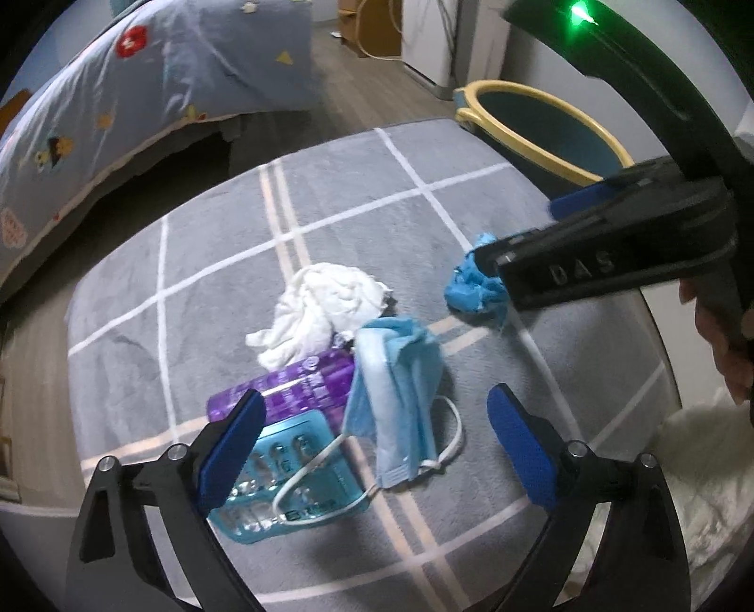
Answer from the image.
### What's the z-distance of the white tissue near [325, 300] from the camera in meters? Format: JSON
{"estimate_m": 0.17}

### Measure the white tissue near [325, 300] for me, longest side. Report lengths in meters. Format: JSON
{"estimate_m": 0.08}

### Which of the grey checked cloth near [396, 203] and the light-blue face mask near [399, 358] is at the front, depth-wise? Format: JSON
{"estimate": "light-blue face mask"}

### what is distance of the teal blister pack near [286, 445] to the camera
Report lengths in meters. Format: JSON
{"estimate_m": 0.13}

